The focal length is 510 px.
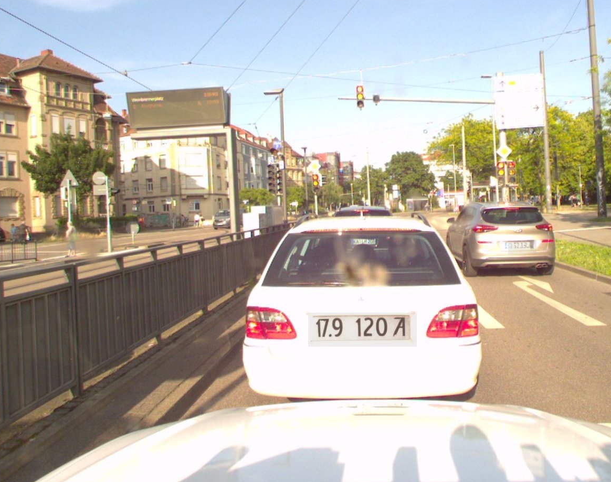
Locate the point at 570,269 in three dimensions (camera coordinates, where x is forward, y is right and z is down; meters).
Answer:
(11.04, 6.09, 0.64)

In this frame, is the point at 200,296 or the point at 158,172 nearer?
the point at 200,296

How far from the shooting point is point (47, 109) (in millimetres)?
50177

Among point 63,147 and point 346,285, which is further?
point 63,147

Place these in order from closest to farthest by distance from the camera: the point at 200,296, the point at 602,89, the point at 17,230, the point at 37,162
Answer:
the point at 200,296 → the point at 602,89 → the point at 17,230 → the point at 37,162

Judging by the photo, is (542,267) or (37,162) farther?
(37,162)

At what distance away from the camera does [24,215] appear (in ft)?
167

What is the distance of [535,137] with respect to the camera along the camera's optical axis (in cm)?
4643

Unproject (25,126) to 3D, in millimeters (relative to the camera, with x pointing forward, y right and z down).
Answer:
(50610, -25842, -10795)

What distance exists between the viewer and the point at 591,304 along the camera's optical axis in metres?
7.37

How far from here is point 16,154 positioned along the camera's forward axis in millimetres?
50070

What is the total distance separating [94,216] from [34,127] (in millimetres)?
9992

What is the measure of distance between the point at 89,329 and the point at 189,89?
5.55 meters

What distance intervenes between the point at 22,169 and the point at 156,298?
42.9m

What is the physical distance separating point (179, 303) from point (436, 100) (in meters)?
15.2

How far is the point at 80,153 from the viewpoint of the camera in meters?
43.8

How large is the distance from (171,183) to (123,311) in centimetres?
7492

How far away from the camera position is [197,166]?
7679 cm

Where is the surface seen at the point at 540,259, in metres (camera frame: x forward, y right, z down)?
(10.00, 4.86, 0.37)

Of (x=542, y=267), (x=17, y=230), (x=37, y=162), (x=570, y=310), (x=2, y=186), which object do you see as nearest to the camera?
(x=570, y=310)

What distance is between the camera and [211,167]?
7844 cm

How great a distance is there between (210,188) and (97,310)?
248 ft

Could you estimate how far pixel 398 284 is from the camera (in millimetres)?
3419
